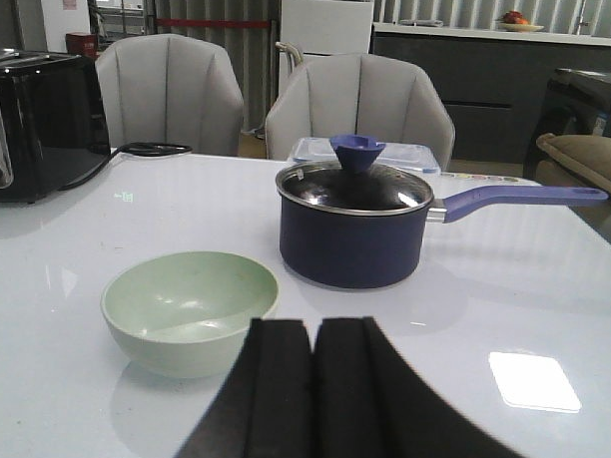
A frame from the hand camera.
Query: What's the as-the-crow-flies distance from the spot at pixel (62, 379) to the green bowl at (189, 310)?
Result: 11.6 centimetres
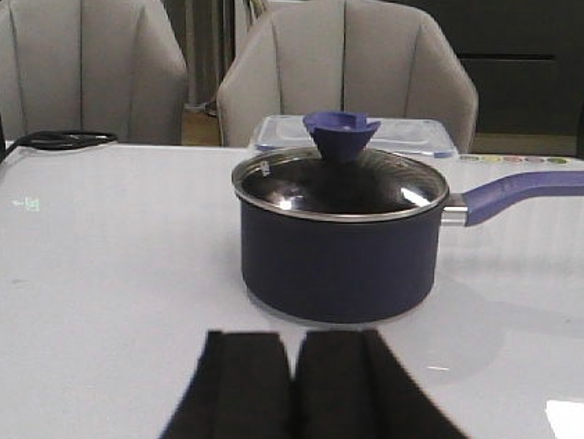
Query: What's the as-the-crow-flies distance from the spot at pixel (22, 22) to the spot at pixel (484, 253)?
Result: 122.6 centimetres
